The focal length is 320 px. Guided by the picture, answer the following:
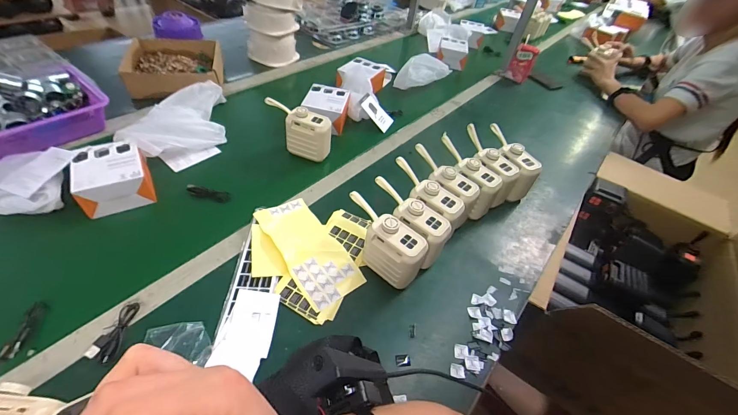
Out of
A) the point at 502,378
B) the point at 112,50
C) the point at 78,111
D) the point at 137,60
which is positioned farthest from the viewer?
the point at 502,378

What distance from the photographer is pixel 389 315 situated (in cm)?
48.4

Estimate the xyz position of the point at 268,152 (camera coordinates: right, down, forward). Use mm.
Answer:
(-222, -121, 710)

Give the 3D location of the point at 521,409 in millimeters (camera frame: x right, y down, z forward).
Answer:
(560, 740, 1181)

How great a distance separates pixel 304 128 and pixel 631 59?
134.8cm

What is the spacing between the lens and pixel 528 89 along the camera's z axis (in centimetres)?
105.5

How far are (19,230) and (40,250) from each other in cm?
4.4

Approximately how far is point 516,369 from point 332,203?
0.577 m

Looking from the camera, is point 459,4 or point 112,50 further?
point 459,4

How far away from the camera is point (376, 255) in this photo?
19.05 inches

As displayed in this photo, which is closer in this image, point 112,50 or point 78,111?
point 78,111

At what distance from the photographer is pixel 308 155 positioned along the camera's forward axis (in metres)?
0.694

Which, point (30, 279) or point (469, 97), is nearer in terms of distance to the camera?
point (30, 279)

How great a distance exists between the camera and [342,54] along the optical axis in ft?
3.663

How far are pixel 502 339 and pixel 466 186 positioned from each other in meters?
0.249

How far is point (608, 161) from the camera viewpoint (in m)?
1.417

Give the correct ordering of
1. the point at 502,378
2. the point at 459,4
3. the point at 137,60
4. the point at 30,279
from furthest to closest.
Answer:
1. the point at 459,4
2. the point at 502,378
3. the point at 137,60
4. the point at 30,279

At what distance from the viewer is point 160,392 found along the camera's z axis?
134mm

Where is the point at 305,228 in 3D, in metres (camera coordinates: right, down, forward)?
(-0.111, 0.036, 0.560)

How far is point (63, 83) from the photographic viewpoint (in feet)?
2.164

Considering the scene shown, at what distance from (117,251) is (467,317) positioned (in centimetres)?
63.9

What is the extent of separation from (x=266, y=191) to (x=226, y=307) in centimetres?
28.1

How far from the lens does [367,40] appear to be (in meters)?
1.216
